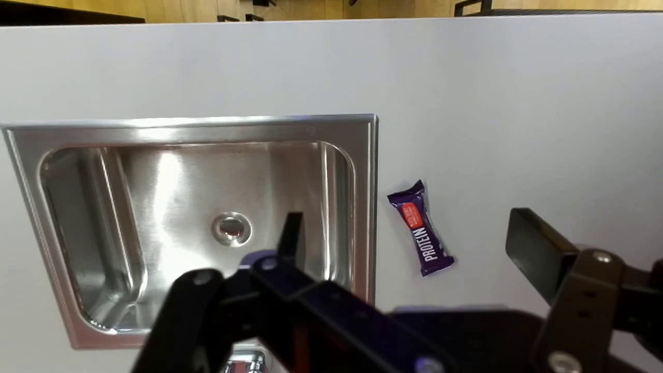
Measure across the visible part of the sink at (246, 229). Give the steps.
Real size ≈ 49.2 cm
Endpoints: (36, 238), (376, 224)
Apparent size = √((376 - 36)² + (238 - 224)²) = 340 px
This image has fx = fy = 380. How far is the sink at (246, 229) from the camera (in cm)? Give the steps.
Distance from the camera = focal length · real size / apparent size = 380 · 49.2 / 340 = 55.0 cm
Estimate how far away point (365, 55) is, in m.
0.462
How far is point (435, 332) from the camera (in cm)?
8.6
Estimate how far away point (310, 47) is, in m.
0.460
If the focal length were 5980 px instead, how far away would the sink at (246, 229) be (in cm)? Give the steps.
Distance from the camera = focal length · real size / apparent size = 5980 · 49.2 / 340 = 865.3 cm
